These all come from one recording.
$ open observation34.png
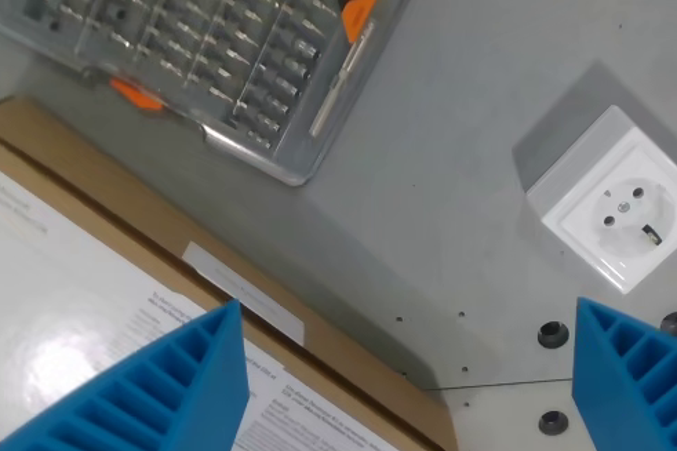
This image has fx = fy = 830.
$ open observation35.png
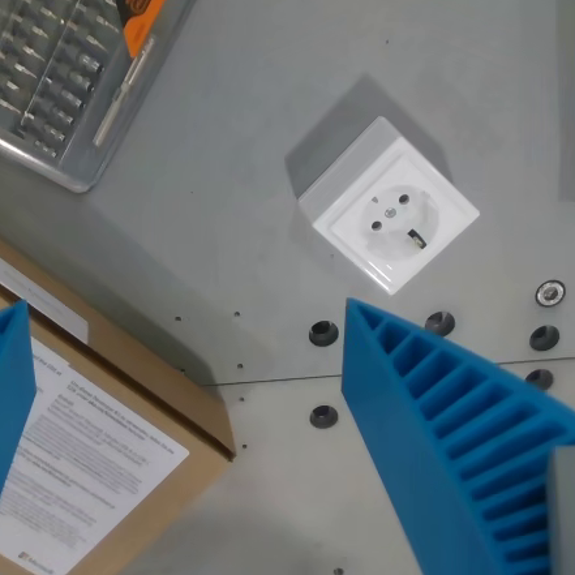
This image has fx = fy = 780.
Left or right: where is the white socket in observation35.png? Right.
